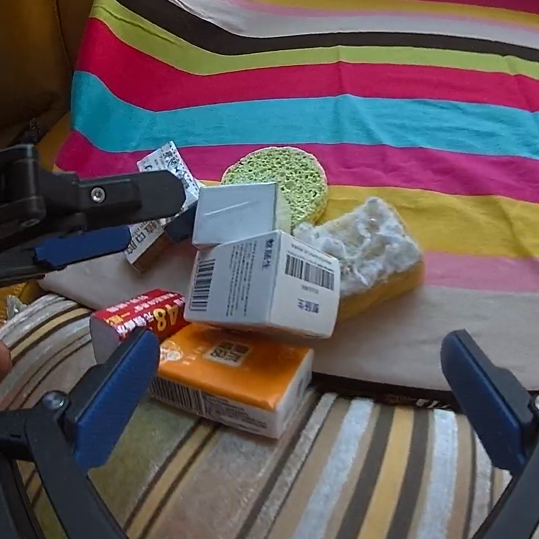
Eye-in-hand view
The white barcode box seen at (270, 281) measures 4 cm across.
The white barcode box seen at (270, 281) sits 13 cm from the camera.
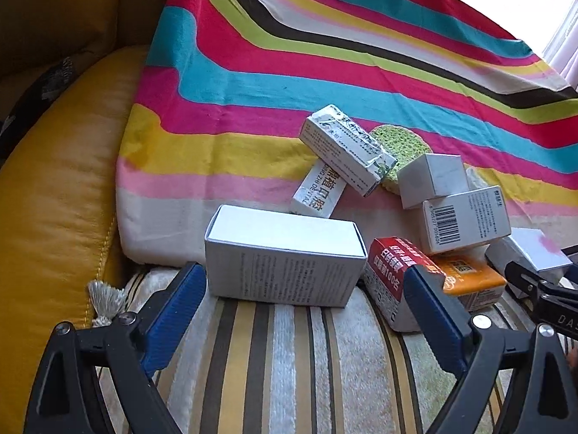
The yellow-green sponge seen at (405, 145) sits 24 cm from the camera.
